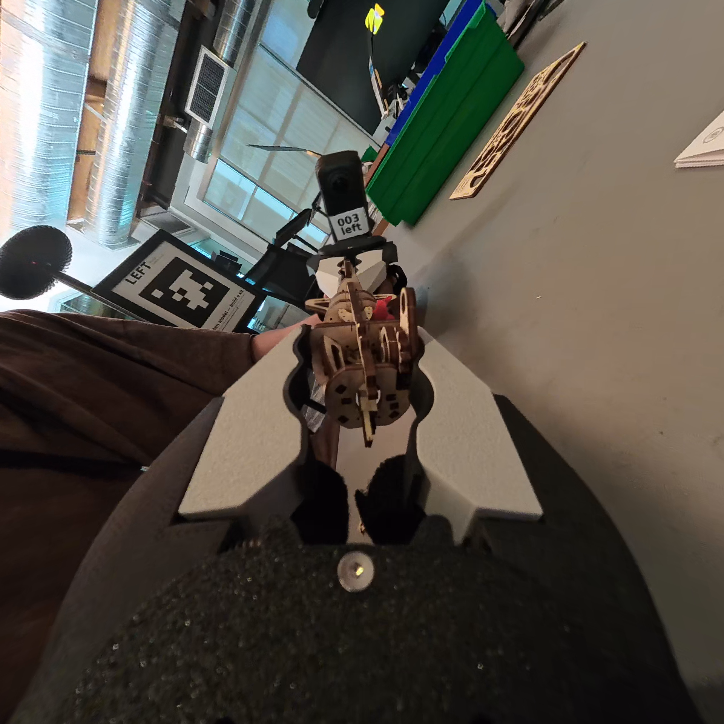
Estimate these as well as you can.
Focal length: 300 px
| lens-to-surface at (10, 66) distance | 1.95 m |
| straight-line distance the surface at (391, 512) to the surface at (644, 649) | 0.16 m |
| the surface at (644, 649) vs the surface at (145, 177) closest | the surface at (644, 649) |
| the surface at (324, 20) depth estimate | 2.86 m |
